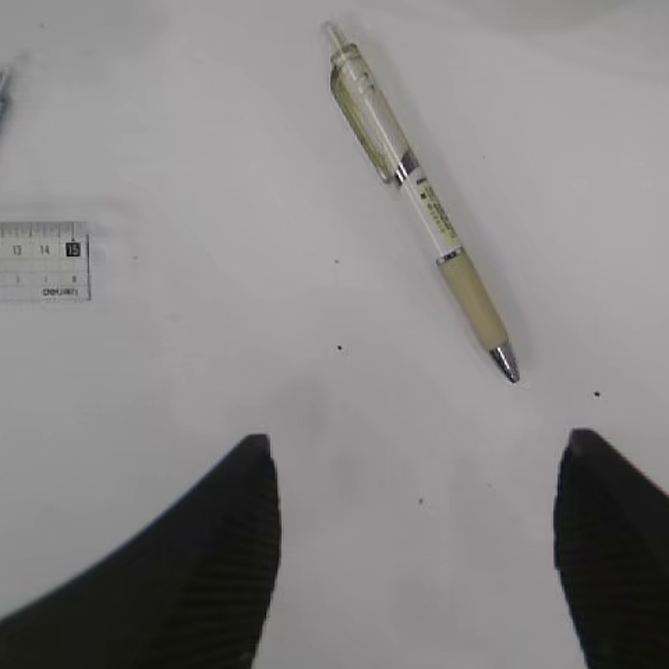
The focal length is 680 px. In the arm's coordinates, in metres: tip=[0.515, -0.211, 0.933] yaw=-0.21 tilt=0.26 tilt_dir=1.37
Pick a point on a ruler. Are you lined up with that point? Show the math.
Ruler: pixel (22, 261)
Where the gripper would land: (408, 314)
Offset right in the picture ≈ -0.144 m
Offset up in the picture ≈ 0.020 m
Picture right, in the arm's axes = (cos(yaw), sin(yaw)) = (cos(-0.21), sin(-0.21)) = (0.978, -0.208)
Picture up, in the arm's axes = (-sin(yaw), cos(yaw)) = (0.208, 0.978)
Move = offset right × picture right + offset up × picture up = -0.144 × (0.978, -0.208) + 0.020 × (0.208, 0.978) = (-0.137, 0.050) m
Target = tip + move = (0.515, -0.211) + (-0.137, 0.050) = (0.378, -0.161) m
Distance to move = √((-0.137)² + 0.050²) = 0.146 m
Lined up (within 0.02 m)? 0.146 ≥ 0.02, so no
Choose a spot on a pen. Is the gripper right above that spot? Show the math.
Pen: pixel (357, 94)
Where the gripper would land: (408, 314)
Offset right in the picture ≈ -0.018 m
Offset up in the picture ≈ 0.081 m
Picture right, in the arm's axes = (cos(yaw), sin(yaw)) = (cos(-0.21), sin(-0.21)) = (0.978, -0.208)
Picture up, in the arm's axes = (-sin(yaw), cos(yaw)) = (0.208, 0.978)
Move = offset right × picture right + offset up × picture up = -0.018 × (0.978, -0.208) + 0.081 × (0.208, 0.978) = (-0.001, 0.083) m
Target = tip + move = (0.515, -0.211) + (-0.001, 0.083) = (0.514, -0.128) m
Distance to move = √((-0.001)² + 0.083²) = 0.083 m
Lined up (within 0.02 m)? 0.083 ≥ 0.02, so no
